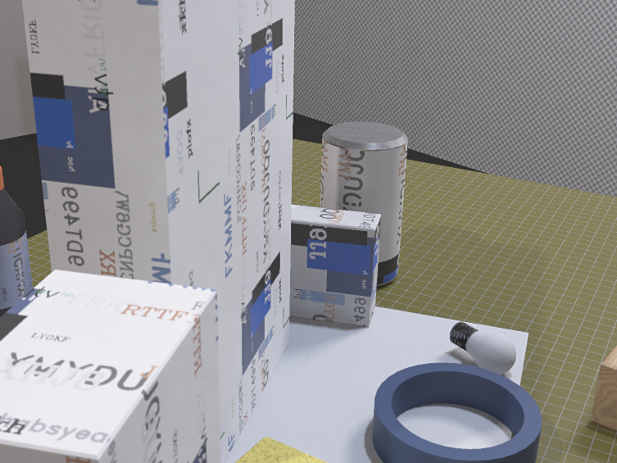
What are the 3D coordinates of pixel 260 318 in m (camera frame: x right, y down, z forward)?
(-0.029, 0.052, 0.504)

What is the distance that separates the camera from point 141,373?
9.76 inches

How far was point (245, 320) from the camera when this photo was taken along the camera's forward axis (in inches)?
18.65

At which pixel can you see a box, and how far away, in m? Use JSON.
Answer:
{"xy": [333, 265], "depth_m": 0.598}

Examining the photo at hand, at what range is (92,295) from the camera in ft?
0.959

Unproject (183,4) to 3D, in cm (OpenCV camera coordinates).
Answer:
(-5.0, -9.1, 33.4)

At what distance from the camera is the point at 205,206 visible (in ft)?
1.267

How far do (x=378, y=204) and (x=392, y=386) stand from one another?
178 millimetres

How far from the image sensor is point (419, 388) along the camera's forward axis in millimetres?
516

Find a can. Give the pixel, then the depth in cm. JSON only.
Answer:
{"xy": [368, 181], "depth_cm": 62.6}

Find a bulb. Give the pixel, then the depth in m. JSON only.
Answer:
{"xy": [485, 347], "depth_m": 0.546}

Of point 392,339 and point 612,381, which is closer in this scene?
point 612,381

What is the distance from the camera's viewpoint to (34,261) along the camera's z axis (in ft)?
2.296

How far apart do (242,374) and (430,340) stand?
0.169 meters

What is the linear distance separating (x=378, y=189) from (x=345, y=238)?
0.062 m

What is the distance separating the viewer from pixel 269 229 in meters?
0.502

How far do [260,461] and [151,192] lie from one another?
0.162 metres

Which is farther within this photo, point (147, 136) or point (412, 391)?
point (412, 391)

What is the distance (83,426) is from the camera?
0.224 metres
